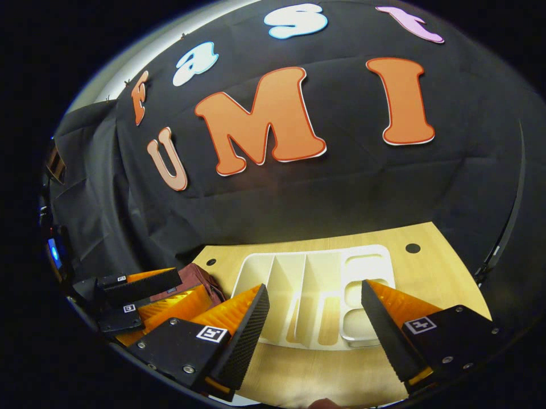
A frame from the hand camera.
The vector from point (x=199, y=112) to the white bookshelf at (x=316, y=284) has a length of 63.6 cm.
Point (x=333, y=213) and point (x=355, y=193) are 10.3 cm apart.
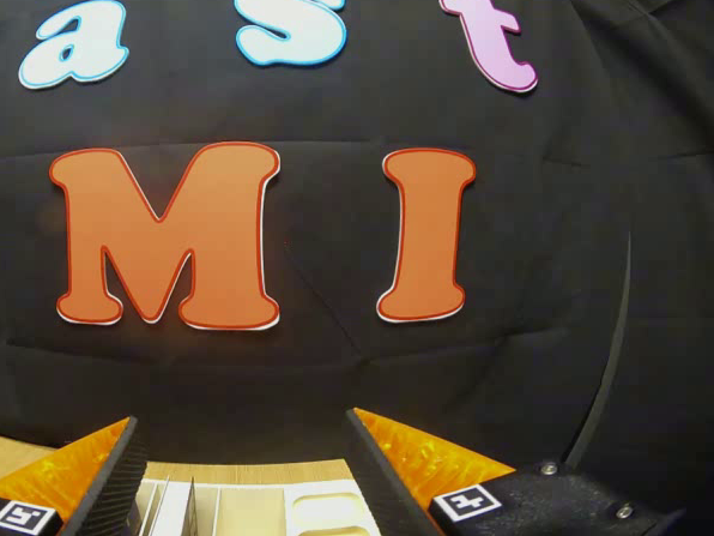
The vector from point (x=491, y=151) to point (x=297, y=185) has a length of 11.0 cm.
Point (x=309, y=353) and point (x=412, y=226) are 8.8 cm apart.
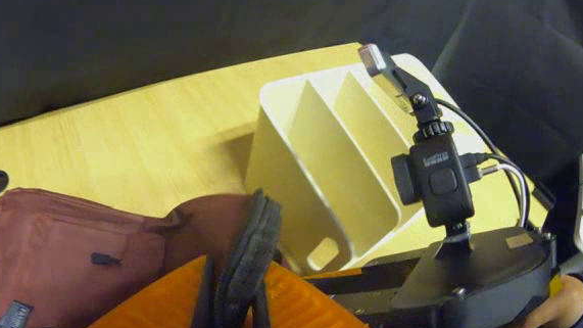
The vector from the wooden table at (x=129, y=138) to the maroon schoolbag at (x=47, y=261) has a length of 28.7 cm.
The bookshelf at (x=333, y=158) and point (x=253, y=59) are 37.8 cm apart.
